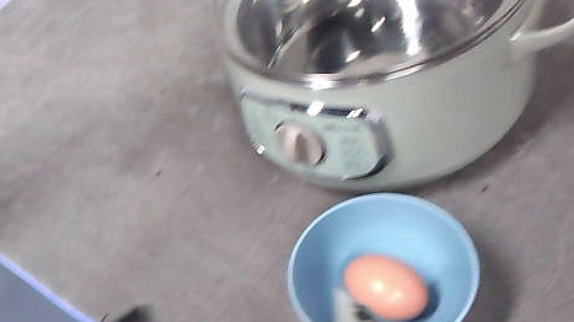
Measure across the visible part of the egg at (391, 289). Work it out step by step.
Actual size: about 5.8 cm
Endpoints: (350, 262), (423, 311)
Apparent size = sqrt((423 - 350)^2 + (311 - 262)^2) = 88 px
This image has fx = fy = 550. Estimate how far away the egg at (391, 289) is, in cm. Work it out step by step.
Distance from the camera = focal length * actual size / apparent size = 550 * 5.8 / 88 = 36.2 cm
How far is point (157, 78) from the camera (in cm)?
64.3
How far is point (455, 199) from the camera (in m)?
0.441
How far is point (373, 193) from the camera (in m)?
0.463
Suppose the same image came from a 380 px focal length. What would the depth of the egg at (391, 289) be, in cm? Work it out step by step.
Distance from the camera = focal length * actual size / apparent size = 380 * 5.8 / 88 = 25.0 cm
